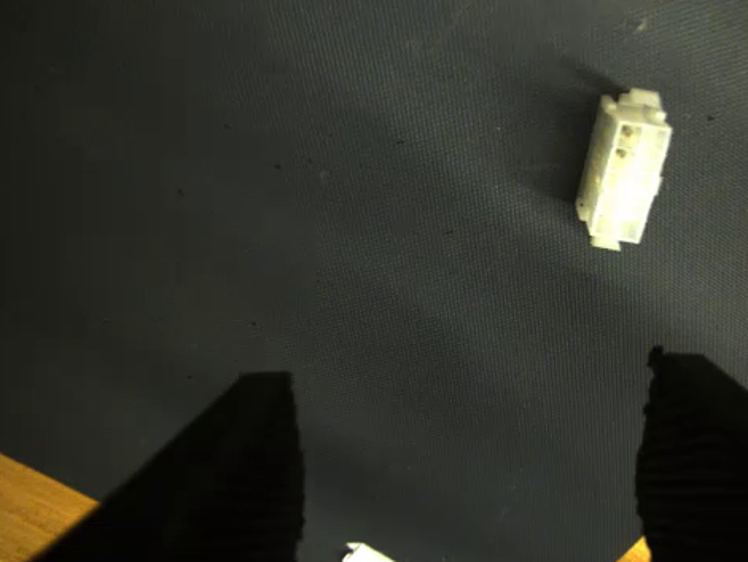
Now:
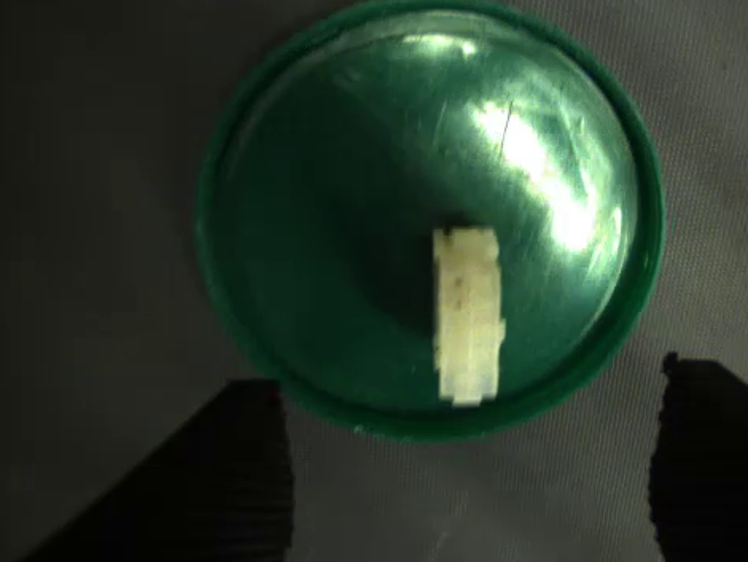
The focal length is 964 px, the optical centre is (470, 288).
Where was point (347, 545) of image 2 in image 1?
out of view
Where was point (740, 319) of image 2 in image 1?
out of view
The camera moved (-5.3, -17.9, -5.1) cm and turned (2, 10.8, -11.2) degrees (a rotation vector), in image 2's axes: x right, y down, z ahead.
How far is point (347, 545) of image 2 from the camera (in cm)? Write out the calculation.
In image 1: out of view, so can't triangulate
Depth by eye ≈ 21.5 cm
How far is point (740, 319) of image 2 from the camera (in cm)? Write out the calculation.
In image 1: out of view, so can't triangulate
Depth by eye ≈ 20.1 cm
